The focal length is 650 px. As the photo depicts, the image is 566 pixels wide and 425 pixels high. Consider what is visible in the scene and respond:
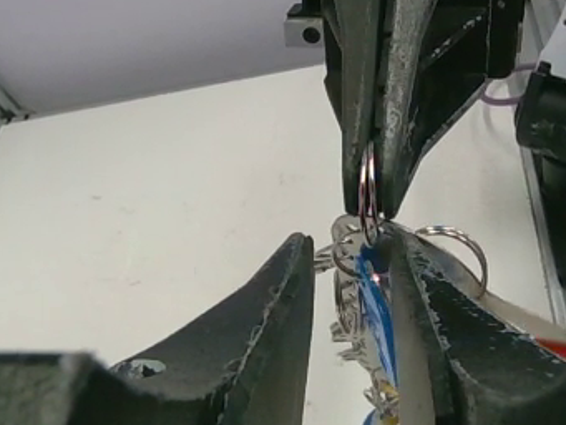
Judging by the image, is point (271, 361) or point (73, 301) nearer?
point (271, 361)

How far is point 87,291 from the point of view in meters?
0.73

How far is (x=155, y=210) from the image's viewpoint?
0.77m

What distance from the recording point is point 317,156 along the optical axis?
2.395 ft

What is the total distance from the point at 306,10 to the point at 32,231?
0.68 metres

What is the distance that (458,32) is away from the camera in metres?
0.18

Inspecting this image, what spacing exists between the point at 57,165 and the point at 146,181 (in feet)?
0.50

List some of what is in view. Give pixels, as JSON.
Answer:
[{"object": "blue key", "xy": [384, 344]}]

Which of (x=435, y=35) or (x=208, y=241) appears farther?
(x=208, y=241)

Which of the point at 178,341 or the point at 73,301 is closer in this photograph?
the point at 178,341

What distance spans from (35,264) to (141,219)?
0.13 meters

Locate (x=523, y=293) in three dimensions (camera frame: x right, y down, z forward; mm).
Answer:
(211, 71, 557)

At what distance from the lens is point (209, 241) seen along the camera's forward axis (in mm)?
712

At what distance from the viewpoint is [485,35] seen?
0.19m

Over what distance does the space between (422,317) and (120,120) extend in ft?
2.75

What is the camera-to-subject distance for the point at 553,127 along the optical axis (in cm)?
49.4

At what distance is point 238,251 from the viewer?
691 millimetres

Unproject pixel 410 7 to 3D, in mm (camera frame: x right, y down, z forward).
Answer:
(30, -49, 150)
